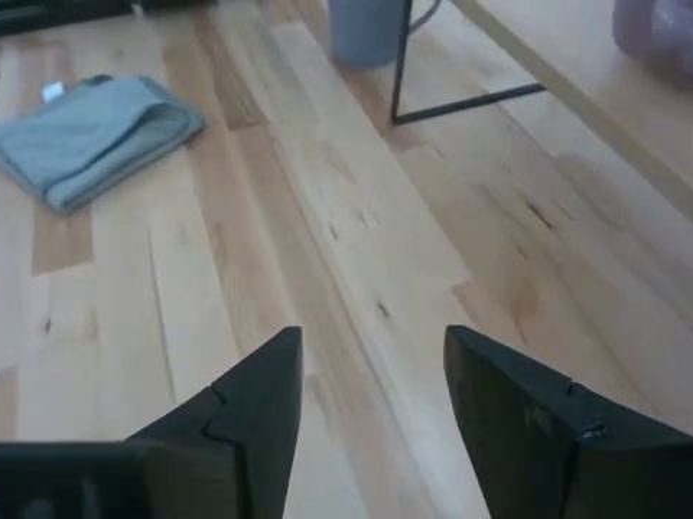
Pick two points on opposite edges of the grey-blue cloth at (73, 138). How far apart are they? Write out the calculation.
Real span ≈ 16.3 cm
Endpoints: (12, 176), (159, 85)
Span in the image = √((159 − 12)² + (176 − 85)²) = 173 px
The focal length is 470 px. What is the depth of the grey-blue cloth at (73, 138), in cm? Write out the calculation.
Distance from the camera = focal length × real span ÷ span in the image = 470 × 16.3 ÷ 173 = 44.3 cm
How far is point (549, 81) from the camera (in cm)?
24.8
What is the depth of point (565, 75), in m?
0.24
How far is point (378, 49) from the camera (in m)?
0.49
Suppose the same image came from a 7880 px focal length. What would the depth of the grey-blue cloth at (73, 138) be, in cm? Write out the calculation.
Distance from the camera = focal length × real span ÷ span in the image = 7880 × 16.3 ÷ 173 = 742.5 cm
